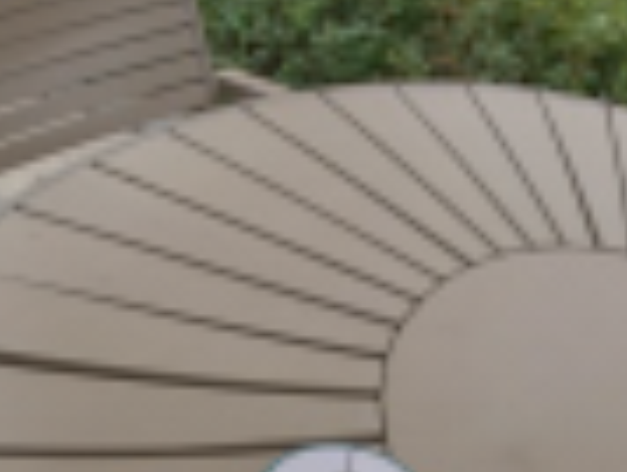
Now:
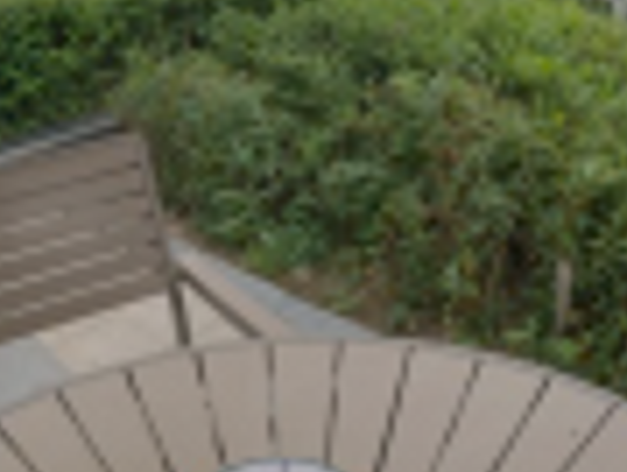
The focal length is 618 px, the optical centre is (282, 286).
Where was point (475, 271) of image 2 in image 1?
hidden
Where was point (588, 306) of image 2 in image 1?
hidden
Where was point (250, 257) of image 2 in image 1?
hidden
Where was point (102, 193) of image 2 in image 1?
[135, 2]
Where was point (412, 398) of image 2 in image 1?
[559, 129]
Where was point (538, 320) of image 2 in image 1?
hidden
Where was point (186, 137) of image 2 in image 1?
hidden
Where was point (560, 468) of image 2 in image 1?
out of view
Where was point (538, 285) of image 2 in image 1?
hidden
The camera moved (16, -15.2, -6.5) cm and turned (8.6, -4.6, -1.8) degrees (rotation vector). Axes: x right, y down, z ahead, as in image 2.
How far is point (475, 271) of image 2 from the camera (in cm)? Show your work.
Match in image 1: hidden, so can't triangulate
Estimated depth: about 174.1 cm
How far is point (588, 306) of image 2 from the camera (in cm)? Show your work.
Match in image 1: hidden, so can't triangulate
Estimated depth: about 152.9 cm
